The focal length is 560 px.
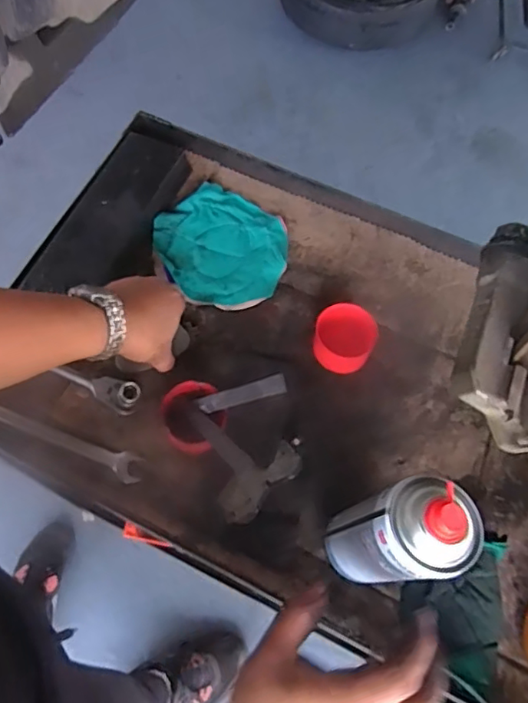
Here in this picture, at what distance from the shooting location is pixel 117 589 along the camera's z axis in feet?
4.119

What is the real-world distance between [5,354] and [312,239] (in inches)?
16.68

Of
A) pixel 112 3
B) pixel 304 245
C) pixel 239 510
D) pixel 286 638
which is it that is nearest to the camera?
pixel 112 3

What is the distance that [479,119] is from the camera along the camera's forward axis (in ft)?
6.290

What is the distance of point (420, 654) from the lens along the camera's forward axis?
0.389 meters

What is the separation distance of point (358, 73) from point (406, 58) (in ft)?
0.578

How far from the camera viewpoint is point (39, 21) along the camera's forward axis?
0.792 feet

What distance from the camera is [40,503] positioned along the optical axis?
4.151 ft

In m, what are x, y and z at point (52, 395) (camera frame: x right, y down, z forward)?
(-0.231, 0.048, 0.596)

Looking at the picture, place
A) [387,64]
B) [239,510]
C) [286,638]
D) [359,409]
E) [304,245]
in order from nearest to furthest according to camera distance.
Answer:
1. [286,638]
2. [239,510]
3. [359,409]
4. [304,245]
5. [387,64]

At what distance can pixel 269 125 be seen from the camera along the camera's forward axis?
1783 millimetres

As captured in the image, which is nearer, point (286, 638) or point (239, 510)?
point (286, 638)

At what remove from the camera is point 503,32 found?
1.974m

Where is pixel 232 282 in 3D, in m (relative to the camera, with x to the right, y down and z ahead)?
(-0.040, -0.086, 0.673)

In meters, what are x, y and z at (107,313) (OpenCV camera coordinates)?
(-0.140, -0.035, 0.483)

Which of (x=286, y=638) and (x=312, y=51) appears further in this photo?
(x=312, y=51)

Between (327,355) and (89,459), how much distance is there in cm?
28.3

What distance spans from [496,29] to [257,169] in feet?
5.894

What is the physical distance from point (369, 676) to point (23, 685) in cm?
25.4

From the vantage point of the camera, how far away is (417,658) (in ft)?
1.269

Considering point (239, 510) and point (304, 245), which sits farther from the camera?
point (304, 245)

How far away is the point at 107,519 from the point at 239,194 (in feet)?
2.827

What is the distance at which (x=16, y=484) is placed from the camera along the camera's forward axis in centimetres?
125.8
